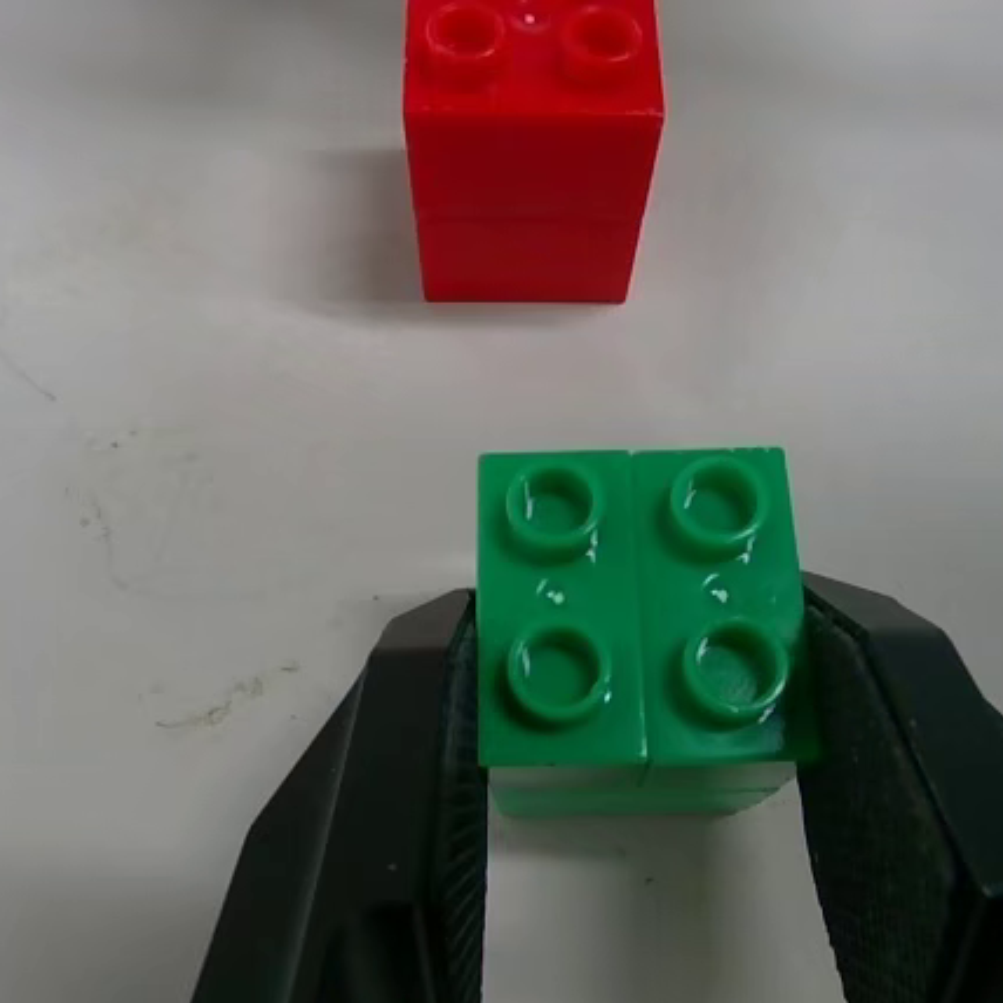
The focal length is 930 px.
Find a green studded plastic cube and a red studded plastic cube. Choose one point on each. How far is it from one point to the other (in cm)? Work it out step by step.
Green studded plastic cube: at (638, 629), depth ≈ 9.0 cm
Red studded plastic cube: at (530, 146), depth ≈ 10.9 cm
Offset in the image plane ≈ 5.7 cm
Depth offset = 10.9 - 9.0 = 1.9 cm
Total distance = √(offset in the image plane² + depth offset²) = √(5.7² + 1.9²) = 6.0 cm
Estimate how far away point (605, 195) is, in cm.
11.5
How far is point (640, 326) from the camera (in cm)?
13.6
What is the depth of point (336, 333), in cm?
13.3
